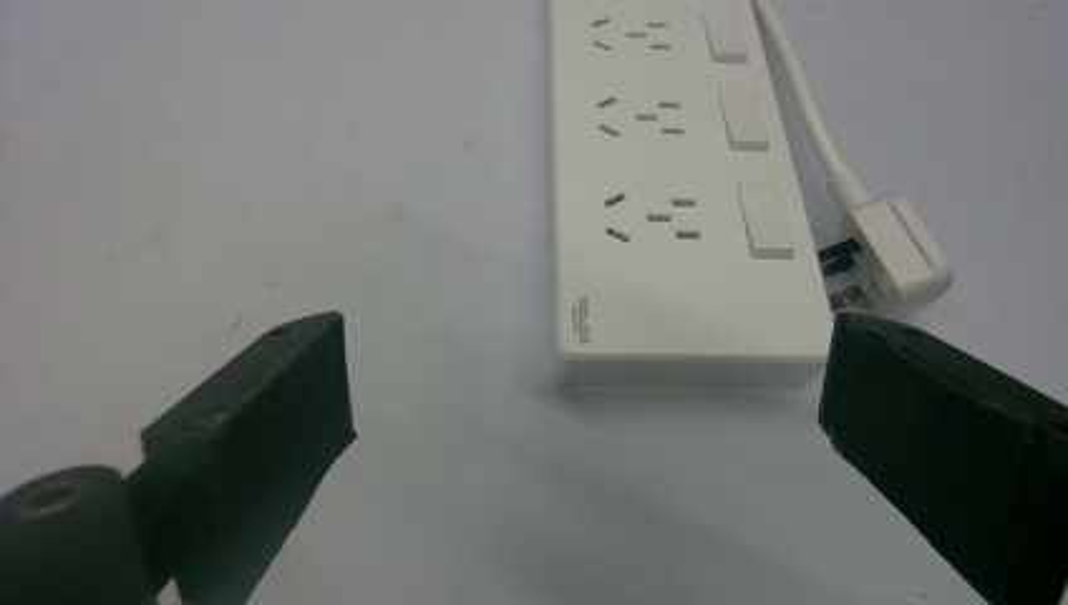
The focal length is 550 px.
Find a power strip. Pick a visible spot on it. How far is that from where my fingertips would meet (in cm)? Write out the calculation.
Where the fingertips would meet: pixel (576, 333), depth ≈ 11.2 cm
Power strip: pixel (691, 296), depth ≈ 17.0 cm
Forward = object depth − fingertip depth = 17.0 − 11.2 = 5.8 cm
Right of the fingertips ≈ 4.0 cm
Down from the fingertips ≈ -0.8 cm
Total distance = √(forward² + right² + down²) = √(5.8² + 4.0² + (-0.8)²) = 7.1 cm
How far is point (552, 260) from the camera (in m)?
0.18
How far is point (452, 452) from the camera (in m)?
0.17
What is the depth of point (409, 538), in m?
0.16
